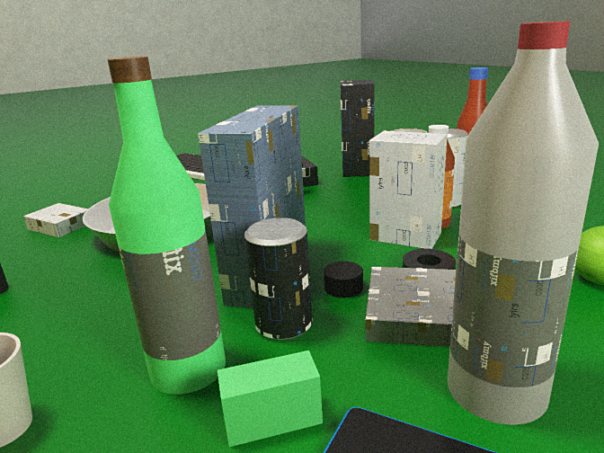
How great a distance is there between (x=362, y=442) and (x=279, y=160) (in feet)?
1.098

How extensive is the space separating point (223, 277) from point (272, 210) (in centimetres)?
10.1

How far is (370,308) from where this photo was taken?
51.3cm

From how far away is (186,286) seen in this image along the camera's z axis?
415 millimetres

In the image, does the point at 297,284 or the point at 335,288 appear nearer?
the point at 297,284

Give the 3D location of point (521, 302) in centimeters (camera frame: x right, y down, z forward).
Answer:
(16.3, 5.6, 34.6)

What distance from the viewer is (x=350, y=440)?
1.243ft

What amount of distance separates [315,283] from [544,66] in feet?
1.298

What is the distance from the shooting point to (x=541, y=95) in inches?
12.01

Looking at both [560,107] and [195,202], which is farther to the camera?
[195,202]

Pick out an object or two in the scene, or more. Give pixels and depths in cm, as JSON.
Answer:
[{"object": "can", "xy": [279, 278], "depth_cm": 48.4}, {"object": "box", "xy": [250, 185], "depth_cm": 51.3}, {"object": "bottle", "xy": [163, 243], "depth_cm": 39.2}]

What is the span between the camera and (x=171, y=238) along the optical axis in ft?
1.291

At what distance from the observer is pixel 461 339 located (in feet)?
1.294

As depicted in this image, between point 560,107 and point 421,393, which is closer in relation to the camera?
point 560,107

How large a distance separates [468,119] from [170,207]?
625 millimetres

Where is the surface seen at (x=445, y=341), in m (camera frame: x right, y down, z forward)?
(0.149, 0.120, 0.488)

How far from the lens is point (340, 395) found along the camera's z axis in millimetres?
437

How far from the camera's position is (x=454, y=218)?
79.7 cm
